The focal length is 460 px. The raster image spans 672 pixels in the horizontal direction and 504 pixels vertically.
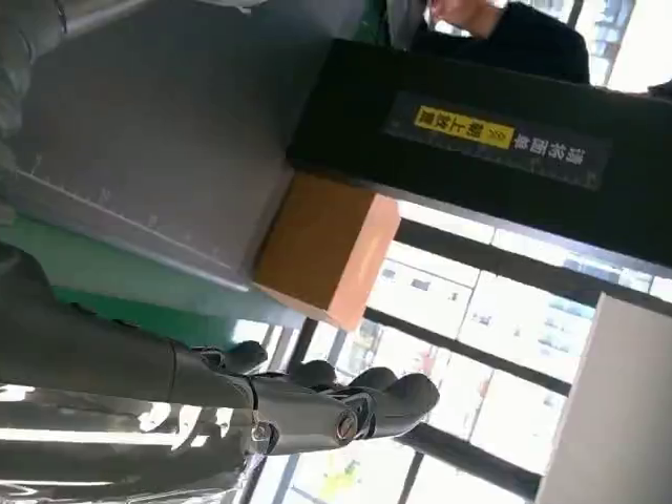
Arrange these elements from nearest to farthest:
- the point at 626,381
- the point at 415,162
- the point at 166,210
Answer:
the point at 166,210, the point at 415,162, the point at 626,381

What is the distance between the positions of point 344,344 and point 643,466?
4.215 ft

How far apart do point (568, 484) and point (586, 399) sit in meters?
0.322

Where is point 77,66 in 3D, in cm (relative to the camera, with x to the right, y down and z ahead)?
(-13.1, -9.4, 22.3)

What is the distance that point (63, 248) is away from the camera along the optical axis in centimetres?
27.1

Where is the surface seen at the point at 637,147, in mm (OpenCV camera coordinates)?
(250, -87, 385)

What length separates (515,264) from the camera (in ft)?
7.069

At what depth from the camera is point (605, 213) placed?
1.255ft

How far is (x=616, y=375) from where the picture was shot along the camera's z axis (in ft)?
5.823

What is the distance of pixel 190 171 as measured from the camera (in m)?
0.338

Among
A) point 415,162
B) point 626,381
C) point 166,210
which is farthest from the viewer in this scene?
point 626,381

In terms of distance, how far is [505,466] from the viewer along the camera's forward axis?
1.961 meters

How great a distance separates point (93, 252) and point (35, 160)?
0.091 m

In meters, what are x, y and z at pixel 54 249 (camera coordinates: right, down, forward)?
(-0.170, -0.002, 0.265)

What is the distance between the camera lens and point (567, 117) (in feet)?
1.326

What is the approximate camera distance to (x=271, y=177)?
0.466 metres

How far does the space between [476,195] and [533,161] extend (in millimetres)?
57

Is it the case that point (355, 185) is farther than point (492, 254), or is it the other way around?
point (492, 254)

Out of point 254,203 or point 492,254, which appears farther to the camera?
point 492,254

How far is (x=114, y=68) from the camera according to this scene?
24.5cm

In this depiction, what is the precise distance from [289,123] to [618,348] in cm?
182.9

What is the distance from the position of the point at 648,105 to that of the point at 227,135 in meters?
0.353

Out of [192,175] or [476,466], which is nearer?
[192,175]
